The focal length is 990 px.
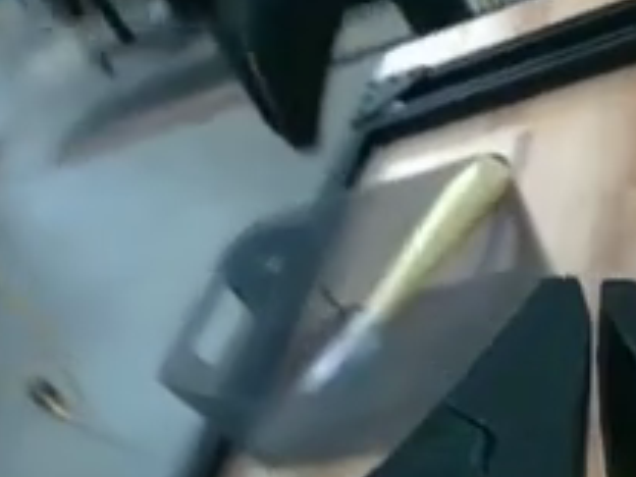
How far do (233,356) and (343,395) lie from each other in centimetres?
11.1

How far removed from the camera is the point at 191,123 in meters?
3.934

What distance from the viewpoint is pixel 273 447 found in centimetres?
56.2

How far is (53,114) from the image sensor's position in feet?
16.548

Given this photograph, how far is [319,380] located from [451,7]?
66.01 inches

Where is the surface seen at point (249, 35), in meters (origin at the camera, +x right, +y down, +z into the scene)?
(-0.022, -0.067, 0.330)

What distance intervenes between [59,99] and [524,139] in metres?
4.737

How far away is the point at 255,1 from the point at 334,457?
299 mm

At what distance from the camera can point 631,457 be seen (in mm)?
85

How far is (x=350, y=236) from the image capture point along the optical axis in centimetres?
63.4

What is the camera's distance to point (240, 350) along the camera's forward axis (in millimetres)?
612

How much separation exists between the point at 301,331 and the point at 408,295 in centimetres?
14.0

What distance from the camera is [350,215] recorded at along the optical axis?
61.9 cm

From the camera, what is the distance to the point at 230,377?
588 millimetres

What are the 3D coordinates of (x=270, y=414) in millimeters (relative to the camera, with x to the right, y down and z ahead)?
(-22, 91, 541)

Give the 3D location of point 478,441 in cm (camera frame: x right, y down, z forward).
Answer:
(1.1, 1.4, 6.9)

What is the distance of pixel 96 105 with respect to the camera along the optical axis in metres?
4.764
